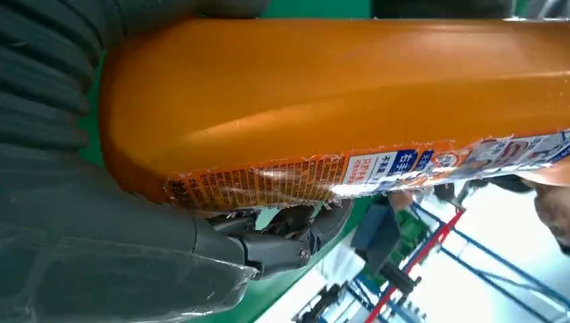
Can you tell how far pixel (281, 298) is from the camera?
About 77.0 centimetres from the camera.
